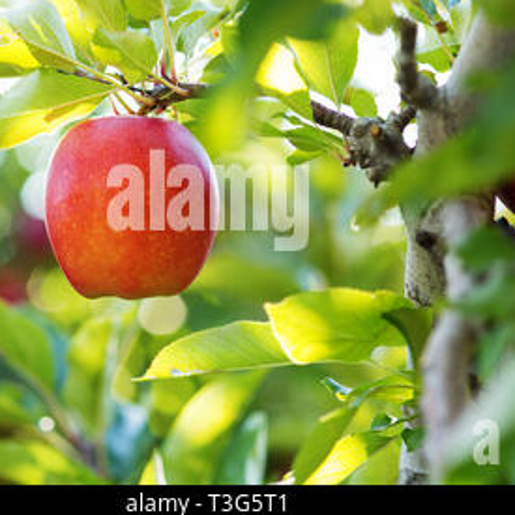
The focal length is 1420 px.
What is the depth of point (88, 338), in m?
0.92
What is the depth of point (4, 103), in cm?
61.8
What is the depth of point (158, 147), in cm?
63.6
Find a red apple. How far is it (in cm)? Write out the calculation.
Position in the image: (132, 206)
Endpoints: (128, 117), (133, 298)
Size in pixels = √((133 − 128)² + (298 − 117)²) = 181 px
Actual size ≈ 8.3 cm
Depth = focal length × actual size ÷ size in pixels = 1420 × 8.3 ÷ 181 = 65.1 cm
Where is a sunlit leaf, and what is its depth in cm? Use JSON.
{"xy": [8, 45], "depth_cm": 60.9}
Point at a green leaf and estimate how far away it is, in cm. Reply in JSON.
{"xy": [508, 132], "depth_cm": 40.7}
